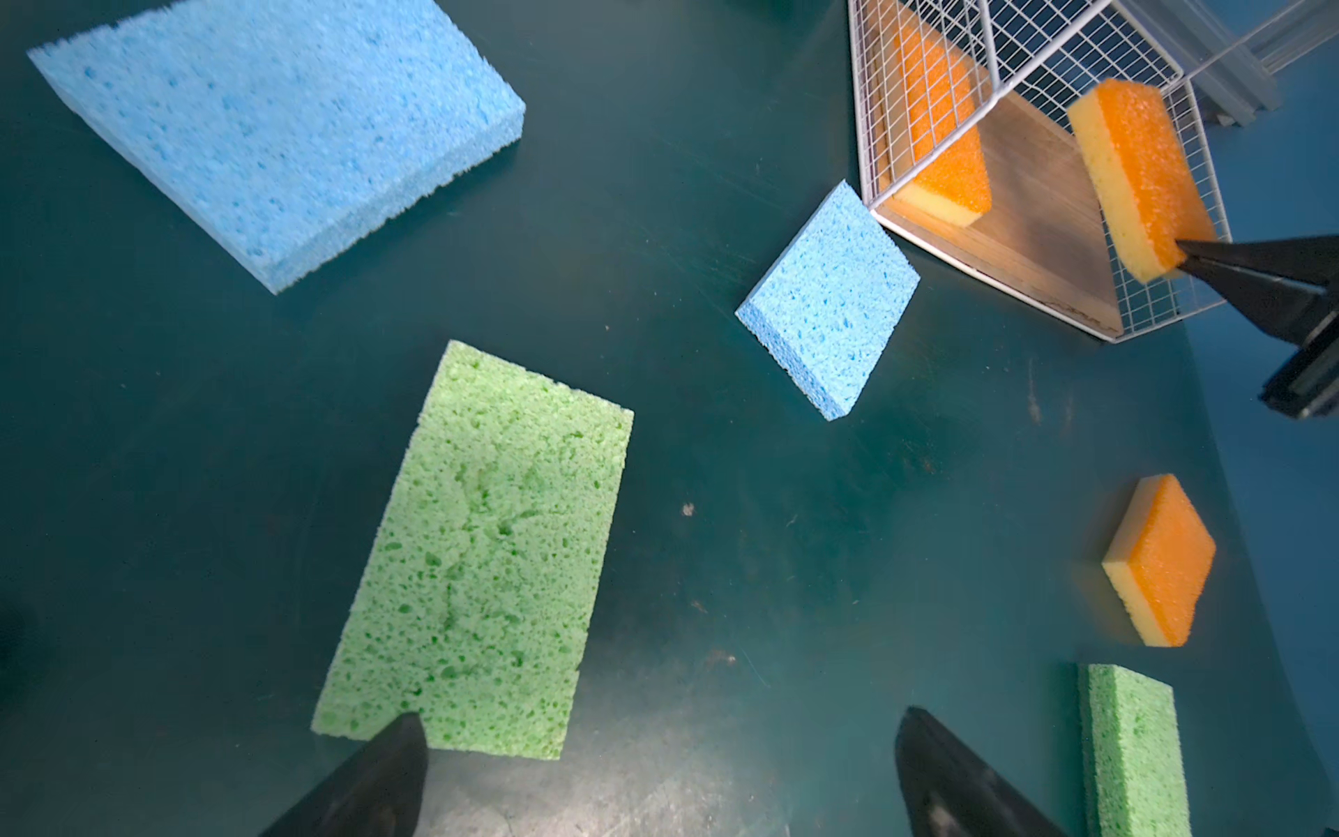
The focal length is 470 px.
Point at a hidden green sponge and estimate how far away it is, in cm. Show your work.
Location: (462, 643)
Edge pixels: (377, 533), (592, 608)
Size in pixels = sqrt((592 - 377)^2 + (608 - 533)^2) = 228 px
True size ≈ 6.8 cm
Depth = focal length * true size / size in pixels = 470 * 6.8 / 228 = 14.0 cm
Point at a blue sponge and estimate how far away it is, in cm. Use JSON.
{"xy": [295, 114], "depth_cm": 15.3}
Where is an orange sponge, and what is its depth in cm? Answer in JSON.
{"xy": [1160, 556], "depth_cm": 33.9}
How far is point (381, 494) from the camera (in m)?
0.157
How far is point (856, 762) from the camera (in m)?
0.214
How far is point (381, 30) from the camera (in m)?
0.171
